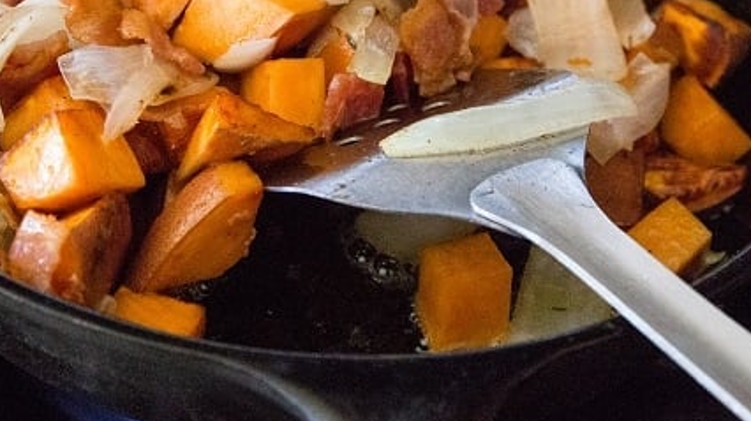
At full length, the sliced onion @ column 512, row 118 measures close to 2.4 inches.
From the lens, the diced bacon piece @ column 441, row 29 is about 18.7 inches away.
